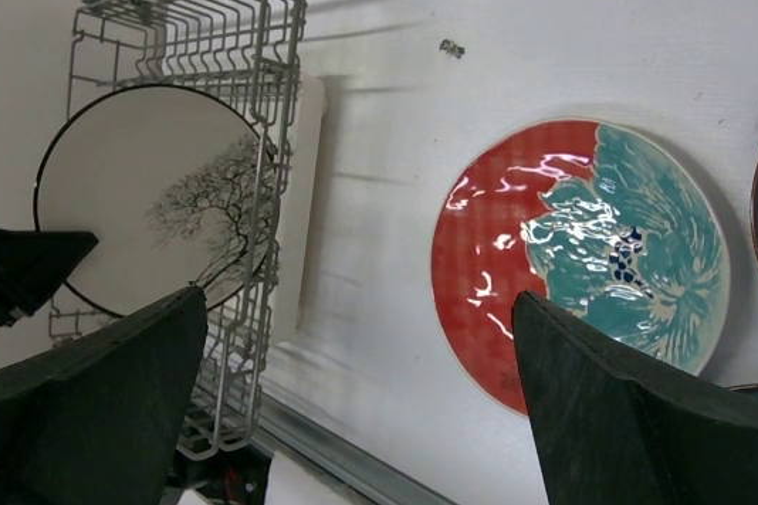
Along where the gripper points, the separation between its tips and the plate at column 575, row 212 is 186 mm.
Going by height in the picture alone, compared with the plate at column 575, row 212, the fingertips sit lower.
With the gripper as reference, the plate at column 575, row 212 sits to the right.
